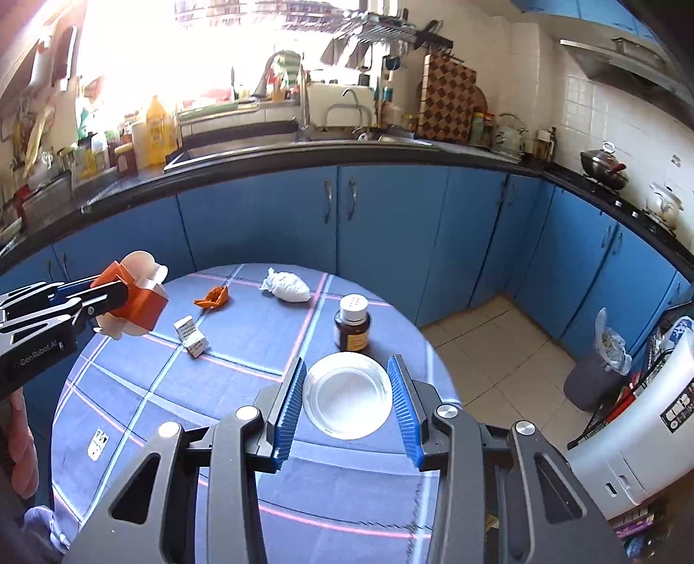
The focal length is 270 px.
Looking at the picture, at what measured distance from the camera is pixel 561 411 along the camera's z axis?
31.70 inches

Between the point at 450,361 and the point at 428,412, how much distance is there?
1093mm

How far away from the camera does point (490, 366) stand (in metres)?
1.031

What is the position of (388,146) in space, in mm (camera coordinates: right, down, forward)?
(108, -382, 608)

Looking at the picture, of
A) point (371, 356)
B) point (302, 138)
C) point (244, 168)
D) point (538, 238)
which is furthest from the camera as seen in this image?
point (538, 238)

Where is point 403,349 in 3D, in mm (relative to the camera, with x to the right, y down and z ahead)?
(74, 71, 338)

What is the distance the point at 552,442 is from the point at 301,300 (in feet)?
3.631

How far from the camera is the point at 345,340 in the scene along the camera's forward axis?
0.316 metres

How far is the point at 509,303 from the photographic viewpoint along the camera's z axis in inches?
53.68

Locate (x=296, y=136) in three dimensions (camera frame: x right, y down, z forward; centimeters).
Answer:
(-19.2, -60.8, 88.5)

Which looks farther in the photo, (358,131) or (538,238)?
(538,238)

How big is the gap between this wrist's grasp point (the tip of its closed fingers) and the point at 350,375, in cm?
0.4

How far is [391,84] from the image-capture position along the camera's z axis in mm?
941

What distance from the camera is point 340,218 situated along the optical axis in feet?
2.186

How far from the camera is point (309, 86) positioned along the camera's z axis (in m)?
0.781

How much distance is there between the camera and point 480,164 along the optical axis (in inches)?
29.91

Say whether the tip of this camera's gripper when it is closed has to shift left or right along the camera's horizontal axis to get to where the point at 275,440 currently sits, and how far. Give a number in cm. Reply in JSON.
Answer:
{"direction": "left", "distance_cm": 2.2}

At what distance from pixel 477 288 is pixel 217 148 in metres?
1.310

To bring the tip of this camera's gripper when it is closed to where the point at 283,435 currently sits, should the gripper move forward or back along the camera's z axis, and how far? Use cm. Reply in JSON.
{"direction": "back", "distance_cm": 5.7}

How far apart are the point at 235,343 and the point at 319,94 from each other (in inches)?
37.49

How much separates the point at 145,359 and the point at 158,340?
0.039 metres

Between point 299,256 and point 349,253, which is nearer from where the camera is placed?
point 299,256

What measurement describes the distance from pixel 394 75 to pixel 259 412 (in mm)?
1371

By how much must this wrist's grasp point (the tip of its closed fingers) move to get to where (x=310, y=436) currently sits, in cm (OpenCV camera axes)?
(-3.8, 10.8, 11.5)

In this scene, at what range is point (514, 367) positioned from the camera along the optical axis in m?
1.018

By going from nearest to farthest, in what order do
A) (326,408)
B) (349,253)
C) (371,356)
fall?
1. (326,408)
2. (371,356)
3. (349,253)

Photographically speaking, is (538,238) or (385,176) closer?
(385,176)
